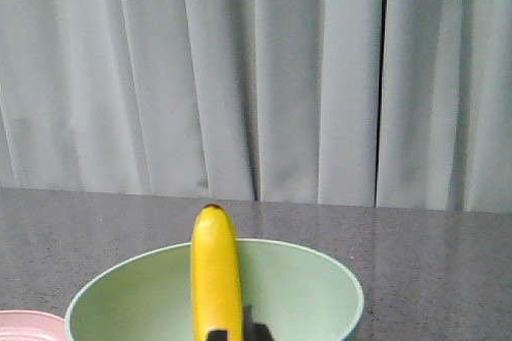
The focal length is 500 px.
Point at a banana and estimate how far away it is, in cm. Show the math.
Location: (214, 252)
Opposite edges: (191, 282), (240, 281)
Size in pixels = √((240 - 191)² + (282 - 281)²) = 49 px
Real size ≈ 3.9 cm
Depth = focal length · real size / size in pixels = 500 · 3.9 / 49 = 39.8 cm
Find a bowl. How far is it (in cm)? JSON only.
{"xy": [127, 319], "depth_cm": 40.3}
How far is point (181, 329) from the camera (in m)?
0.429
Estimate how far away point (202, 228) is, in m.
0.411
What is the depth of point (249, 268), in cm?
43.6
